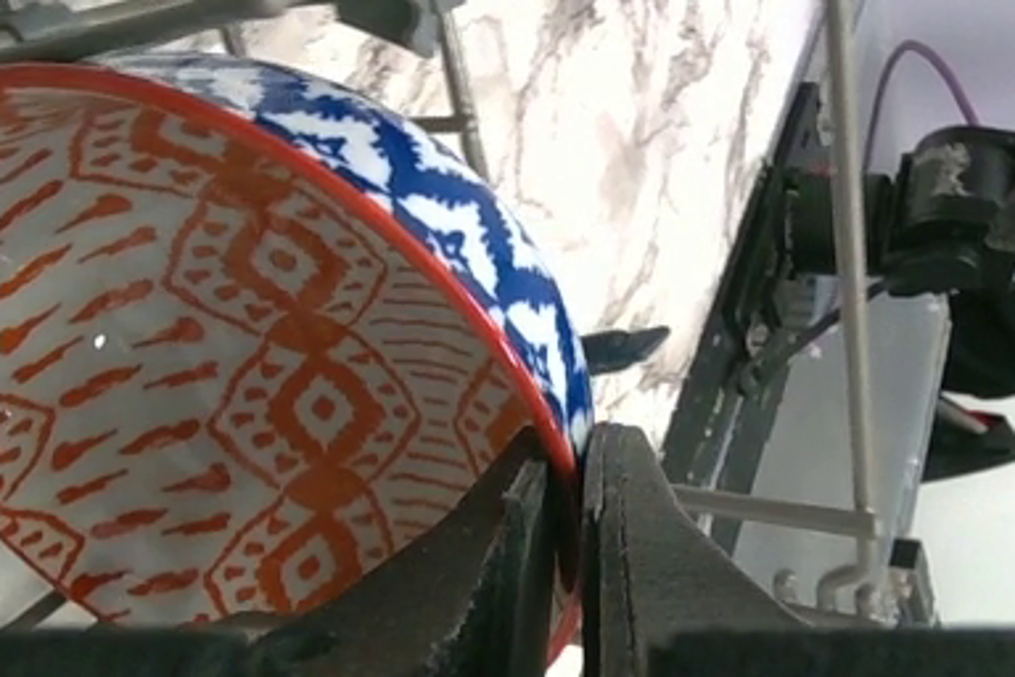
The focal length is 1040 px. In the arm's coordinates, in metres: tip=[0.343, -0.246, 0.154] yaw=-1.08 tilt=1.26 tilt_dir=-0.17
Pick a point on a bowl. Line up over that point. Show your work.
Bowl: at (202, 318)
Where the gripper would land: (400, 434)
Error right in the image: about -0.012 m
Error up in the image: about 0.018 m
Image right, in the arm's axes = (cos(yaw), sin(yaw)) = (cos(-1.08), sin(-1.08)) = (0.471, -0.882)
Image up, in the arm's axes = (-sin(yaw), cos(yaw)) = (0.882, 0.471)
Move = error right * image right + error up * image up = -0.012 * (0.471, -0.882) + 0.018 * (0.882, 0.471) = (0.010, 0.019) m
Target = tip + move = (0.343, -0.246) + (0.010, 0.019) = (0.353, -0.227) m
Length of the move = sqrt(0.010^2 + 0.019^2) = 0.021 m
Lined up before moving (within 0.02 m)? 0.021 >= 0.02, so no
